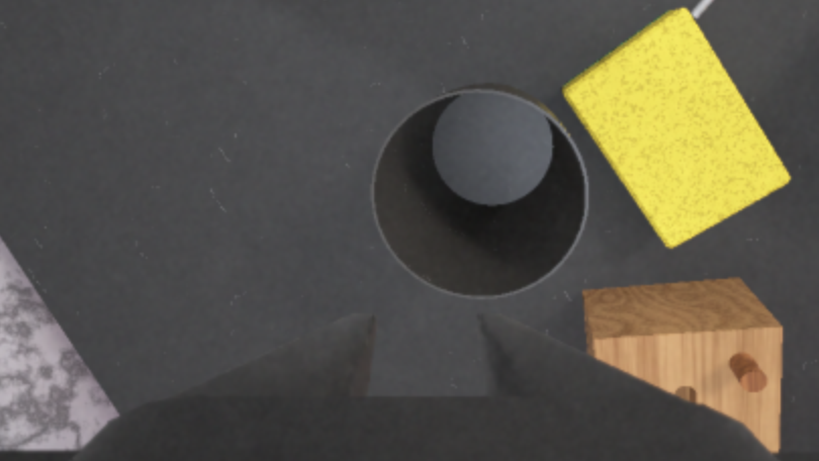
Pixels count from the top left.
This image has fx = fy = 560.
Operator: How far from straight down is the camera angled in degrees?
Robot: 22
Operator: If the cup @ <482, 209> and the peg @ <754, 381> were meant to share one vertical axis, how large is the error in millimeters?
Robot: 166
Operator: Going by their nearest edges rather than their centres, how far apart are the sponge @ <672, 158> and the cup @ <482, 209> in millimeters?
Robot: 11
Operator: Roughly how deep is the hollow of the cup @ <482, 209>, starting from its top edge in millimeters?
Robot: 110
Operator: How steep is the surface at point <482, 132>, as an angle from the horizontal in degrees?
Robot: 0
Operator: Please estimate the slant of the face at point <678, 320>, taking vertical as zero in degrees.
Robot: 0
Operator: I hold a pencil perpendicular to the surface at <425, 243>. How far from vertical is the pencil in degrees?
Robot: 87
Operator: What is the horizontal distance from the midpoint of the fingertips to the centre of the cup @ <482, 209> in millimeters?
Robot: 4
